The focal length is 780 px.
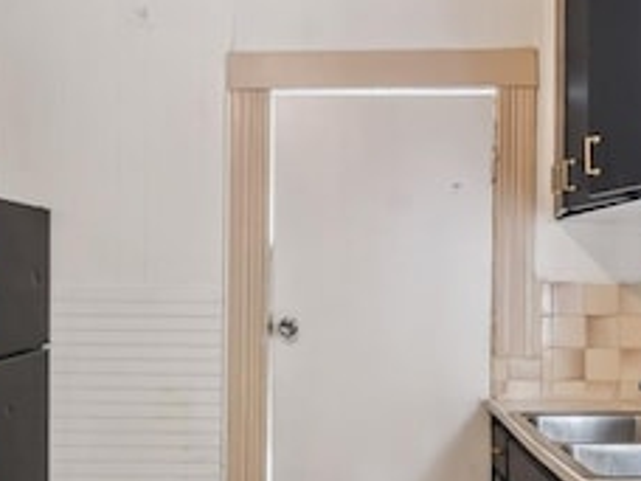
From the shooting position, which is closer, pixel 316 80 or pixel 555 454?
pixel 555 454

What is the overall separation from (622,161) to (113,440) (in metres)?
1.89

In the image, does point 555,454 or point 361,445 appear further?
point 361,445

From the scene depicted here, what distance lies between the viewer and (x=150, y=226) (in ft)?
8.99

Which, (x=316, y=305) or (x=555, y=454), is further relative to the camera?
(x=316, y=305)

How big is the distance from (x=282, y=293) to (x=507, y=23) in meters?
1.22

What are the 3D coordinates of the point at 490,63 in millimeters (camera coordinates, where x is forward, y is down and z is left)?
(2690, -606, -584)

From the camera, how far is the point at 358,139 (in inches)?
107

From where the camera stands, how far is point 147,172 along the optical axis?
9.01 feet

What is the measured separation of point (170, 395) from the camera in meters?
2.70

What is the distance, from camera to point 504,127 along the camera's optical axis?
8.84ft

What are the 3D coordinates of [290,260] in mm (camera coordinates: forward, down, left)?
(2714, 70, 102)

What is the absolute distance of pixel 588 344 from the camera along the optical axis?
8.73 ft

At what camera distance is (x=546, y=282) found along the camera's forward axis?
105 inches

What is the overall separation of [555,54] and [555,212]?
1.72 ft

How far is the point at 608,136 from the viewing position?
1.87 meters

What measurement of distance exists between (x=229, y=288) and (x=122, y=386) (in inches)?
19.9

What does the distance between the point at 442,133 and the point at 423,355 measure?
2.53 ft

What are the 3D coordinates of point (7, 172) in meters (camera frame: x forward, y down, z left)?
(2.78, -0.24, 1.11)

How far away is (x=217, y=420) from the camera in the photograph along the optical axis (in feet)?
8.81

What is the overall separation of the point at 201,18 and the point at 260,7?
212 mm
